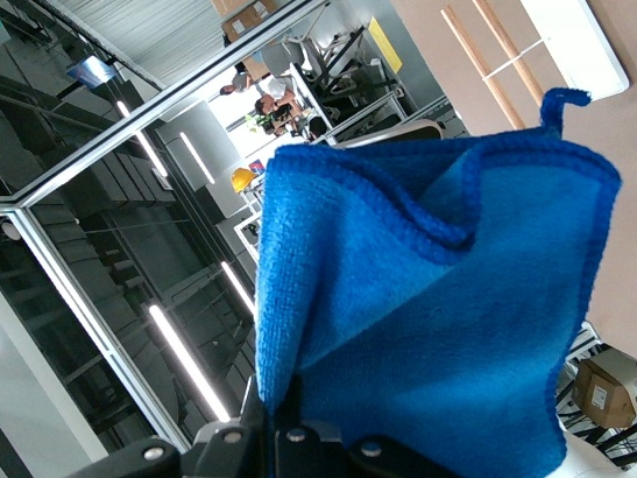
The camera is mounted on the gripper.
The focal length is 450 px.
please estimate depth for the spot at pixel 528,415 The spot at pixel 528,415 sits about 16.4 centimeters away.
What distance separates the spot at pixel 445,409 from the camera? Roughly 15.9 centimeters.
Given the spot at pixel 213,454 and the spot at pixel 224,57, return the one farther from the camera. The more distant is the spot at pixel 224,57.
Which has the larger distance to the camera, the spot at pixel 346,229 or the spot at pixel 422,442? The spot at pixel 422,442, I'd say.
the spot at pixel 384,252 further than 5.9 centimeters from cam Yes
